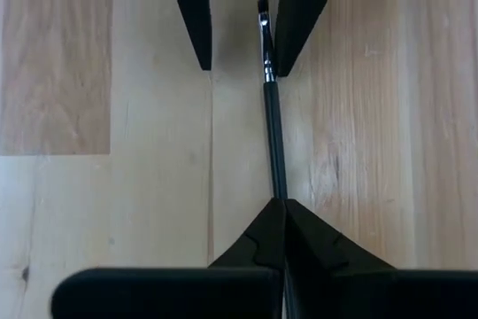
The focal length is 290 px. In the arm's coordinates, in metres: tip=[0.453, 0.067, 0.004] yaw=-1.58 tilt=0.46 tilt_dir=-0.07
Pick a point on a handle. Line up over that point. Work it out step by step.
Handle: at (277, 181)
Where the gripper would land: (281, 207)
Error right in the picture ≈ -0.001 m
Error up in the picture ≈ 0.012 m
Picture right, in the arm's axes = (cos(yaw), sin(yaw)) = (cos(-1.58), sin(-1.58)) = (-0.009, -1.000)
Picture up, in the arm's axes = (-sin(yaw), cos(yaw)) = (1.000, -0.009)
Move = error right · picture right + error up · picture up = -0.001 · (-0.009, -1.000) + 0.012 · (1.000, -0.009) = (0.012, 0.001) m
Target = tip + move = (0.453, 0.067) + (0.012, 0.001) = (0.465, 0.068) m
Distance to move = √(0.012² + 0.001²) = 0.012 m
Lined up already (within 0.02 m)? 0.012 < 0.02, so yes
